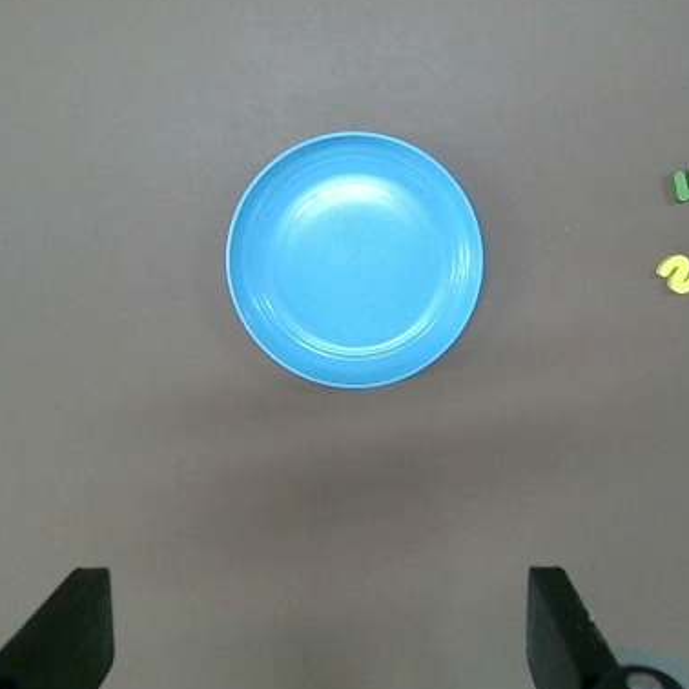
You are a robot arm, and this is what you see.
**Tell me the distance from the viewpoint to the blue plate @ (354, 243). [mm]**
559

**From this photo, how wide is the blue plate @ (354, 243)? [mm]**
197

